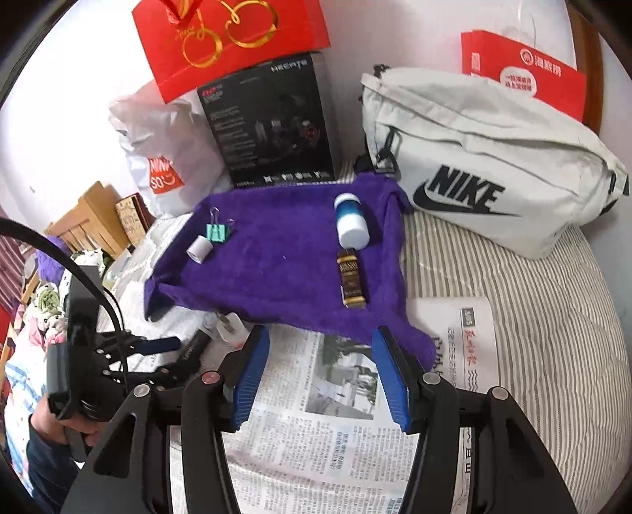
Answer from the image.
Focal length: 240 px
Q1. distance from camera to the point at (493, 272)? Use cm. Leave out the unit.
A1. 23.8

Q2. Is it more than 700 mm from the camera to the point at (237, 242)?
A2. no

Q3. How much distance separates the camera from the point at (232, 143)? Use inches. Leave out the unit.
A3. 15.0

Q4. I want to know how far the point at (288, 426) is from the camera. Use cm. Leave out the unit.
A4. 18.1

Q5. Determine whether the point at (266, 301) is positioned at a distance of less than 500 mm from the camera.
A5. yes

